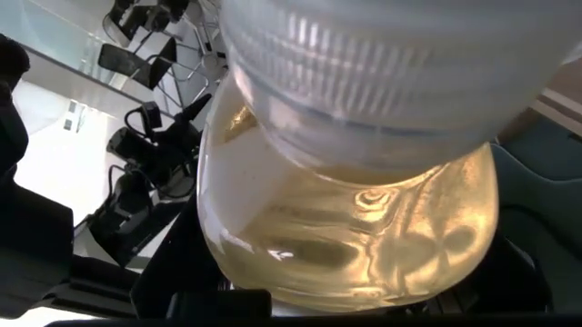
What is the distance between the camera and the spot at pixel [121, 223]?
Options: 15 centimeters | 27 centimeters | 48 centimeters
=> 48 centimeters
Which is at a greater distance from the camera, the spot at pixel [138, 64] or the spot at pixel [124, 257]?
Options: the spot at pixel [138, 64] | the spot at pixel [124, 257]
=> the spot at pixel [138, 64]
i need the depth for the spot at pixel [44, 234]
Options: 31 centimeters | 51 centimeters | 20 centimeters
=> 20 centimeters
